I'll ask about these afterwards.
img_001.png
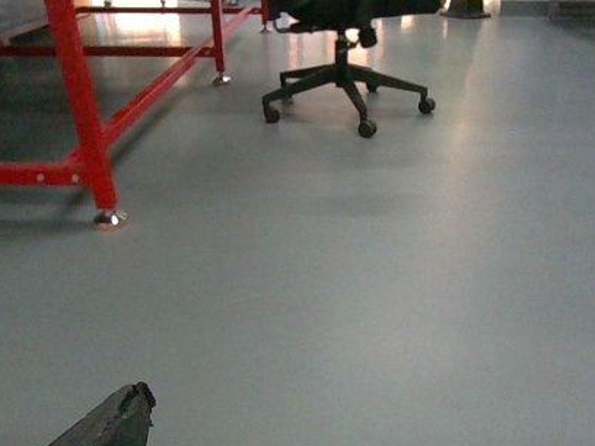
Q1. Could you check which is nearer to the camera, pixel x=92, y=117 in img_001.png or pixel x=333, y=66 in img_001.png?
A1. pixel x=92, y=117 in img_001.png

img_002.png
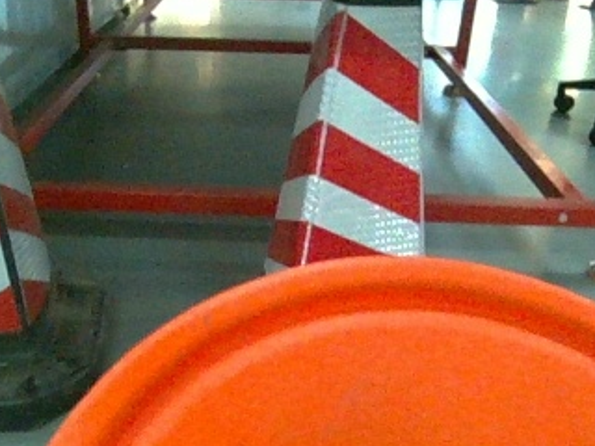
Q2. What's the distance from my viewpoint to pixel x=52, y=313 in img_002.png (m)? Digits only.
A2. 1.08

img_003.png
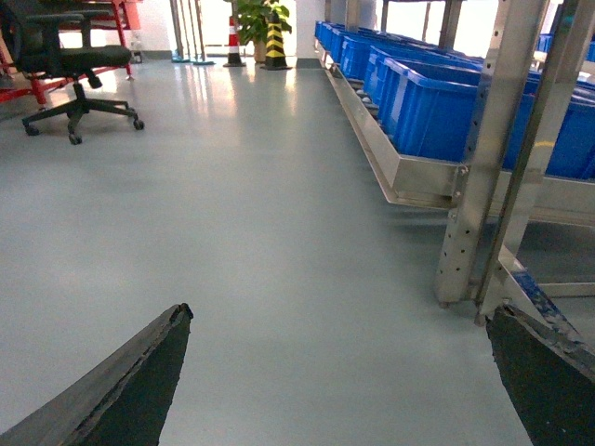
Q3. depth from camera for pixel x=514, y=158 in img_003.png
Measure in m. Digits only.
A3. 0.82

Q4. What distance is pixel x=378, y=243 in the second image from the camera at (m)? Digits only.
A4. 1.01

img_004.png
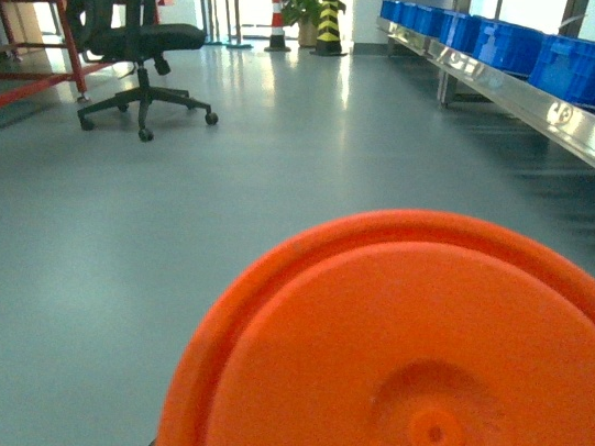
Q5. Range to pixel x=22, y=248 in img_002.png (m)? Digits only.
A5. 0.97

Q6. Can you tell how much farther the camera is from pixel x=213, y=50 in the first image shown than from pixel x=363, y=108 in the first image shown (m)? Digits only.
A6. 0.61

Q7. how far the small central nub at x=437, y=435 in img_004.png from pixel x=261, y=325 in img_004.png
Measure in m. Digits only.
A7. 0.04

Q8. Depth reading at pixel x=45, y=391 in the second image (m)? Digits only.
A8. 0.94

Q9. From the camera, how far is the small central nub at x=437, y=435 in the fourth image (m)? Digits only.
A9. 0.07

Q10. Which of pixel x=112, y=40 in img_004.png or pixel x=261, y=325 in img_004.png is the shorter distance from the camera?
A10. pixel x=261, y=325 in img_004.png

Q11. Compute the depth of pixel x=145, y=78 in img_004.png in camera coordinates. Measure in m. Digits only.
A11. 2.26

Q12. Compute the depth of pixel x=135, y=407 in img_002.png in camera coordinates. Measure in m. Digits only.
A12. 0.08

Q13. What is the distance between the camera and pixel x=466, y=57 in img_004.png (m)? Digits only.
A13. 1.86

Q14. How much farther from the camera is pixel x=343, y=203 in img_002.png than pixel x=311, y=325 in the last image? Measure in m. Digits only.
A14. 0.90

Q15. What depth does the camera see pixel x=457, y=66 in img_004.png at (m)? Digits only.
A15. 1.96

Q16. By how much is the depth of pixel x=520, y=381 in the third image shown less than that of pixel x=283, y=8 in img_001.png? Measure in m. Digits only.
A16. 1.87

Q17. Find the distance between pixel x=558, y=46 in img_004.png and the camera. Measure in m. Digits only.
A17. 1.29

